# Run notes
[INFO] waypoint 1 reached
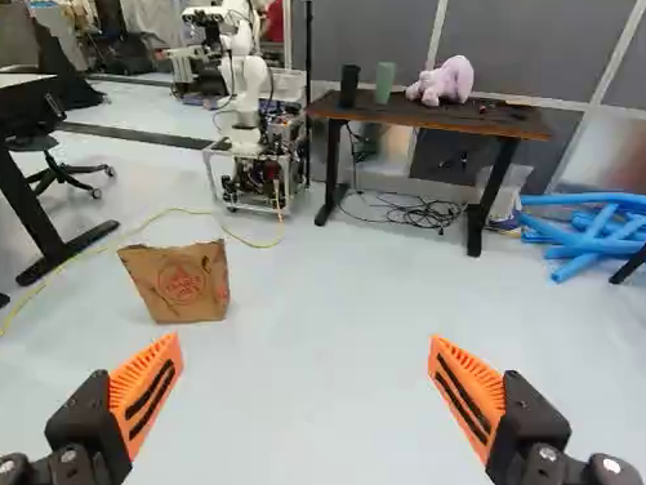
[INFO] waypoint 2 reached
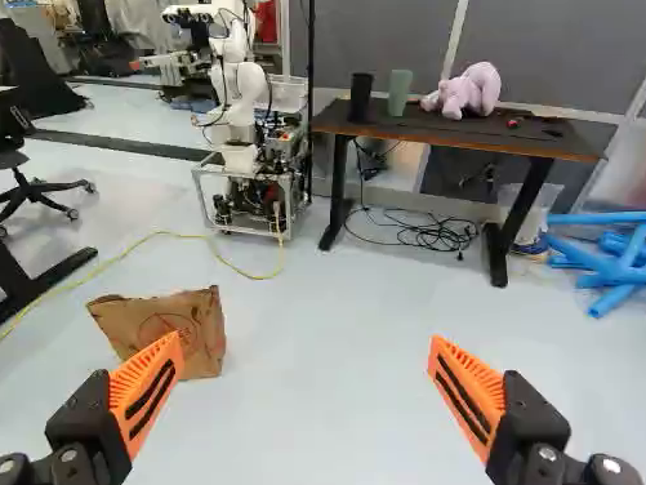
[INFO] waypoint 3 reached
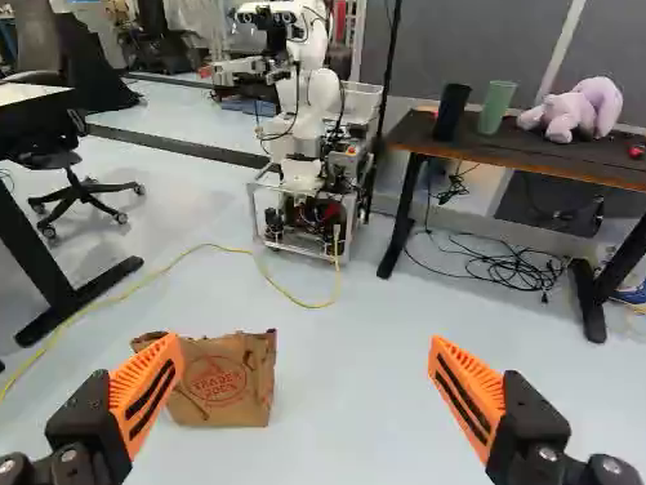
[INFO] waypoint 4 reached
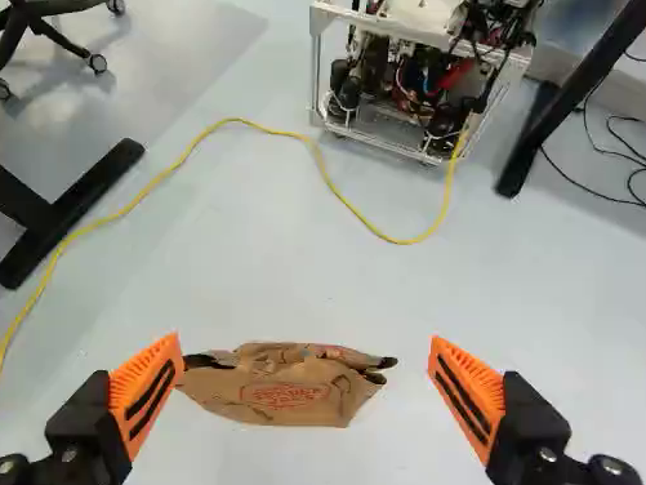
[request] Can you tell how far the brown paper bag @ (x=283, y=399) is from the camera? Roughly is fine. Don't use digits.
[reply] fifty-eight centimetres
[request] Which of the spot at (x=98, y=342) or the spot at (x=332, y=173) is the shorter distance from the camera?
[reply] the spot at (x=98, y=342)
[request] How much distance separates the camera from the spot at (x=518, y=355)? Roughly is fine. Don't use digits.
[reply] eighty-one centimetres
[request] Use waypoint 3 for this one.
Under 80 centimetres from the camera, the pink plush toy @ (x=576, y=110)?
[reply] nope
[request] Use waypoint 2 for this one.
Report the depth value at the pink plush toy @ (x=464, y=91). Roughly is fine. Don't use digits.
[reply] one hundred forty-three centimetres
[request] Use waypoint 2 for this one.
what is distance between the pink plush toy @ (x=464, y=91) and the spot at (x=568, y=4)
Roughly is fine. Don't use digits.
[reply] fifty-four centimetres
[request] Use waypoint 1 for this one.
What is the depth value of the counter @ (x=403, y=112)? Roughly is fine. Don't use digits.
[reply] one hundred fifty-four centimetres
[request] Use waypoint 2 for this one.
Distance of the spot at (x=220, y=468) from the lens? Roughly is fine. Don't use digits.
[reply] seventy-nine centimetres
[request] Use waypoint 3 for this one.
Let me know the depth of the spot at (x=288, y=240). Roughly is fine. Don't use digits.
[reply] one hundred sixty centimetres
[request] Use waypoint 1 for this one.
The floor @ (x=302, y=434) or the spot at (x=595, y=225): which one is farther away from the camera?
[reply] the spot at (x=595, y=225)
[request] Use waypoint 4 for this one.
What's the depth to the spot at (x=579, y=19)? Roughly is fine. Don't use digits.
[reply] one hundred thirteen centimetres
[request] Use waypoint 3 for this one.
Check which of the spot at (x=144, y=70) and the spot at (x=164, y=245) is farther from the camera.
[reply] the spot at (x=144, y=70)
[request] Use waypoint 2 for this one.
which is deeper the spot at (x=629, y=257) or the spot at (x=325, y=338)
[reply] the spot at (x=629, y=257)
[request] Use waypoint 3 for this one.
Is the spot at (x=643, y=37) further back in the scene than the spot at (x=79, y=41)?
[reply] nope
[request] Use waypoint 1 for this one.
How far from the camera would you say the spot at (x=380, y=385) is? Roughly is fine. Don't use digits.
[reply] one hundred four centimetres
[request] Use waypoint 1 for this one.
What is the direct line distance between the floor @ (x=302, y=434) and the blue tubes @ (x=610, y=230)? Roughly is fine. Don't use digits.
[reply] one hundred eighty-four centimetres
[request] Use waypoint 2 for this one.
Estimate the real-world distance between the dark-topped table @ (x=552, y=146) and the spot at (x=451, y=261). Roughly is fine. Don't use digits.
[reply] sixty-five centimetres
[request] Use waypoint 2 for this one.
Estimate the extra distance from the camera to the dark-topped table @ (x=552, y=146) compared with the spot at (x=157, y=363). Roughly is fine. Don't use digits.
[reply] one hundred seven centimetres
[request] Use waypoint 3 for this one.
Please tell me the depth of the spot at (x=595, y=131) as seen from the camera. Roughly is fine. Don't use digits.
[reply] one hundred twenty-one centimetres
